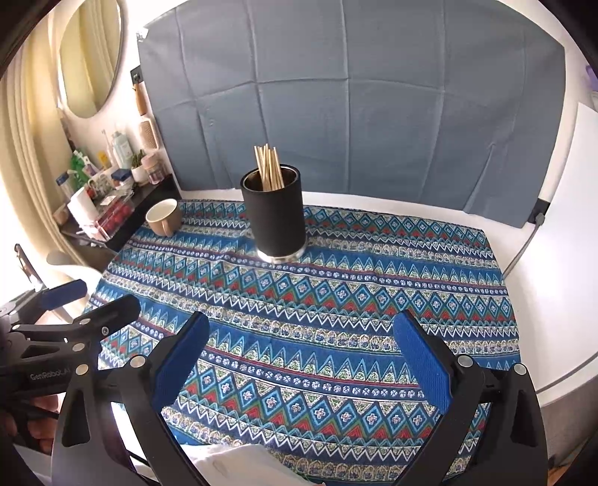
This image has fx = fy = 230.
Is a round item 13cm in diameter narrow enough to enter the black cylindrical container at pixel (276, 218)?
Nope.

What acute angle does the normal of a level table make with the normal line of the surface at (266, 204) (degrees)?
Approx. 90°.

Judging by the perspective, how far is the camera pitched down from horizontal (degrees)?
Approx. 45°.

